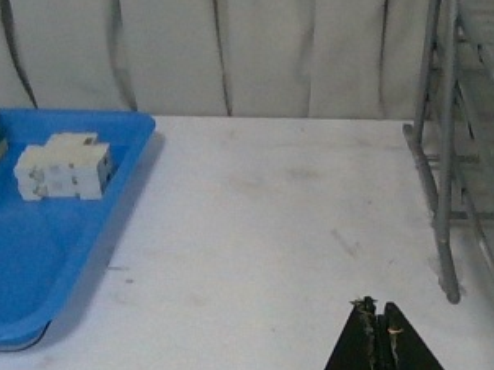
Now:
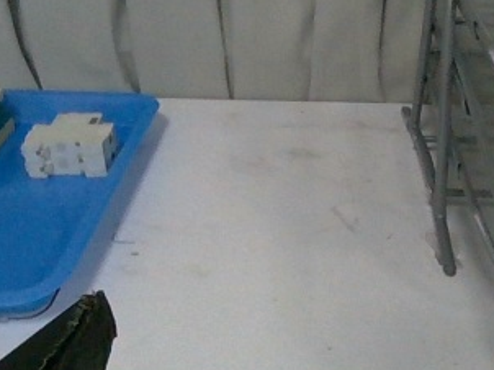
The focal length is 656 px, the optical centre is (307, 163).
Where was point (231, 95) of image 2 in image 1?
[229, 113]
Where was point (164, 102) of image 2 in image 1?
[161, 120]
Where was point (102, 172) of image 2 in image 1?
[97, 195]
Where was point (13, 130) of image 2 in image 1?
[7, 150]
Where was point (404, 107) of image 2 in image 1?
[406, 124]
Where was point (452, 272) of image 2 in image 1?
[456, 299]
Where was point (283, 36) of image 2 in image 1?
[282, 54]
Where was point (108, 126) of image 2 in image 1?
[104, 147]
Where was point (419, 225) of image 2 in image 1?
[422, 249]
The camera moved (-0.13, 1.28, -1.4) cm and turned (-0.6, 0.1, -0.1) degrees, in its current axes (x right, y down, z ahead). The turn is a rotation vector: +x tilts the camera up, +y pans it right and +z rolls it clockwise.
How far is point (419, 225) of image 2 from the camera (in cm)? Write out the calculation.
In image 1: (422, 249)
Lens distortion: small
Corrected for the turn = (422, 249) rotated by (0.6, -0.1, 0.1) degrees = (421, 242)
Shift in y = 242 − 225 = 17 px
Pixels from centre = 242 − 163 = 79 px
Depth = (focal length × move down − pixels from centre × move ahead) ÷ shift = (656 × 1.28 − 79 × (-1.4)) ÷ 17 = (839.68 − (-110.6)) ÷ 17 = 950.28 ÷ 17 = 55.9 cm
